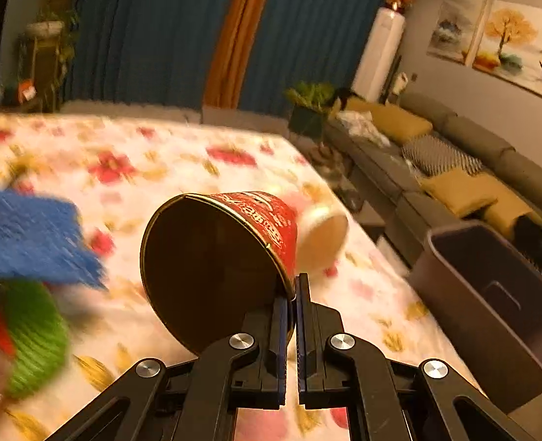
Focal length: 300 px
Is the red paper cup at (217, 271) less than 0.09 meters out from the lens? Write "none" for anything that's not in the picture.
no

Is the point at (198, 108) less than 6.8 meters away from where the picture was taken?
yes

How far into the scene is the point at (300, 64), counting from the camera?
approx. 2.79 meters

